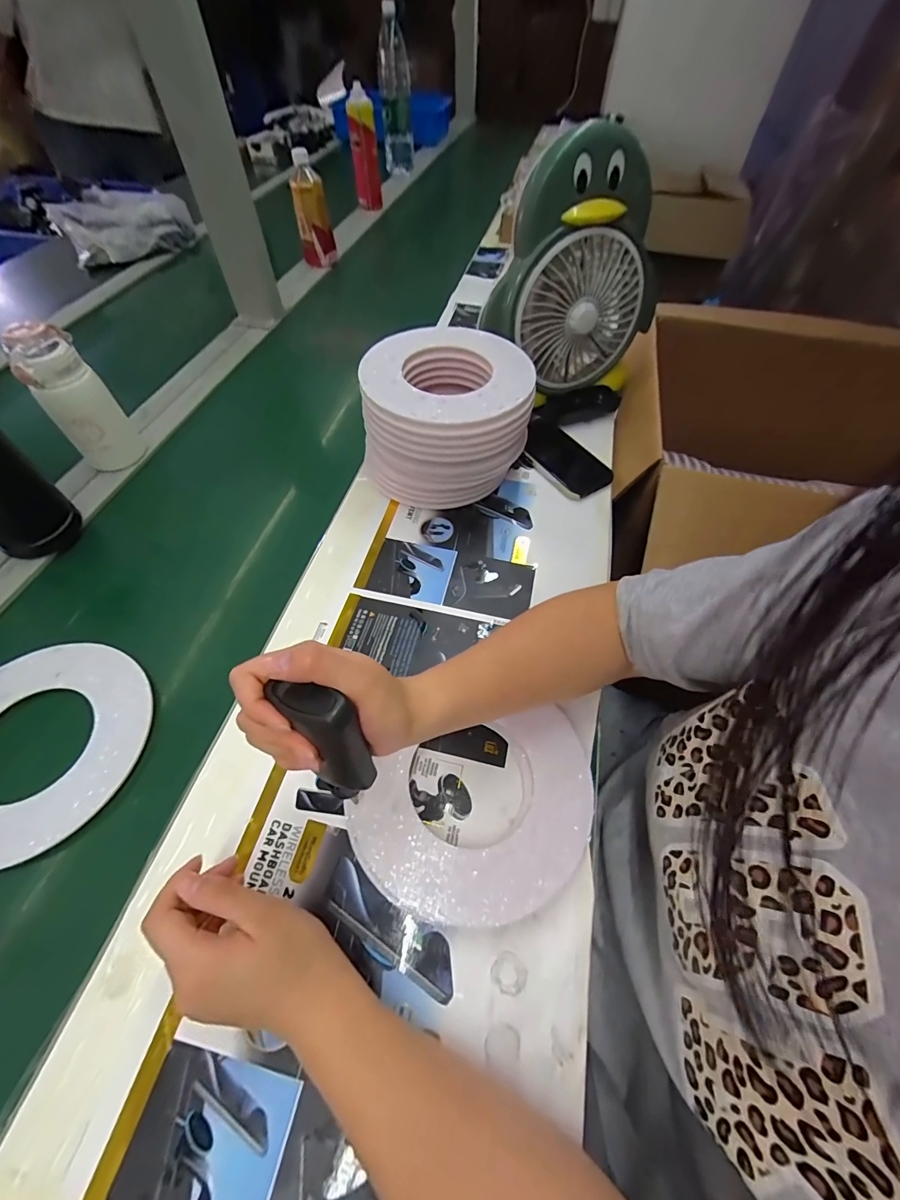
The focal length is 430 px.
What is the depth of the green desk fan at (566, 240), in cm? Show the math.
Edges: (629, 130), (541, 394)
Actual span ≈ 37.4 cm
Span in pixels = √((629 - 541)² + (394 - 130)²) = 278 px
Depth = focal length × actual span / span in pixels = 430 × 37.4 / 278 = 57.8 cm
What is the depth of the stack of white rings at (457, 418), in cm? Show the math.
Edges: (447, 326), (446, 509)
Actual span ≈ 22.8 cm
Span in pixels = √((447 - 446)² + (509 - 326)²) = 183 px
Depth = focal length × actual span / span in pixels = 430 × 22.8 / 183 = 53.6 cm
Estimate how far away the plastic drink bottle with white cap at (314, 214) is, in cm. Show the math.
Edges: (297, 146), (323, 268)
Actual span ≈ 27.2 cm
Span in pixels = √((323 - 297)² + (268 - 146)²) = 125 px
Depth = focal length × actual span / span in pixels = 430 × 27.2 / 125 = 93.6 cm
